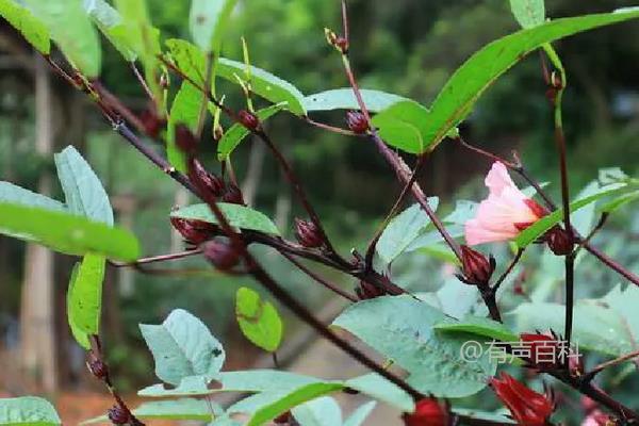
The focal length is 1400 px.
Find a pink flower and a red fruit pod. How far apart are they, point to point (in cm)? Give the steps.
Pink flower: pixel (502, 210), depth ≈ 94.2 cm
Red fruit pod: pixel (476, 266), depth ≈ 88.8 cm
Difference in the image plane ≈ 4.3 cm
Depth difference = 94.2 - 88.8 = 5.4 cm
Straight-line distance = √(difference in the image plane² + depth difference²) = √(4.3² + 5.4²) = 6.9 cm
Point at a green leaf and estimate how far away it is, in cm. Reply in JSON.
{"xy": [418, 344], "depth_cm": 85.3}
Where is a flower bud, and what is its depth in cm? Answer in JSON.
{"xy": [194, 230], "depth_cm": 88.1}
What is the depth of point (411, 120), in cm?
84.7
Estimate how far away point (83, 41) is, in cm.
78.2
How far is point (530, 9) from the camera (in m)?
0.887
